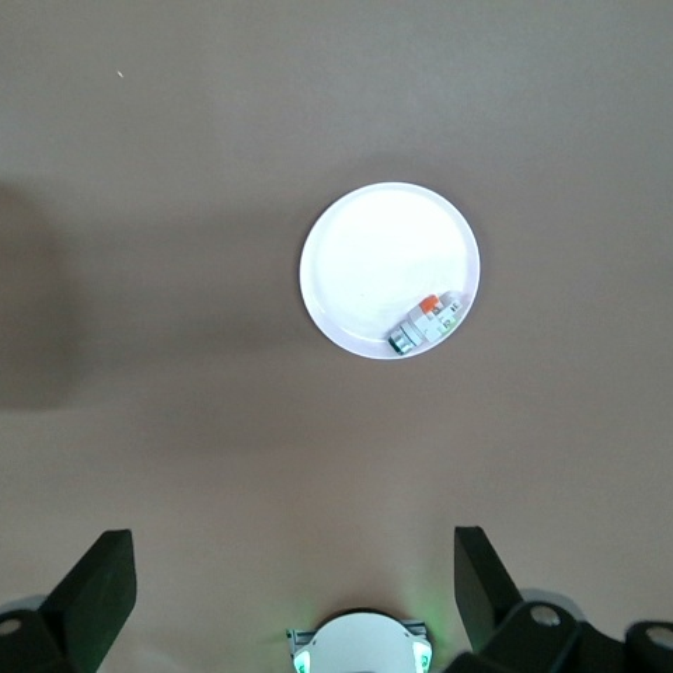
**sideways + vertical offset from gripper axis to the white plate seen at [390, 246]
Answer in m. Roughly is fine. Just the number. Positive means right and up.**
+0.08, +0.11

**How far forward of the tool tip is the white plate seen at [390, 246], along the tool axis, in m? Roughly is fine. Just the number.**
0.41

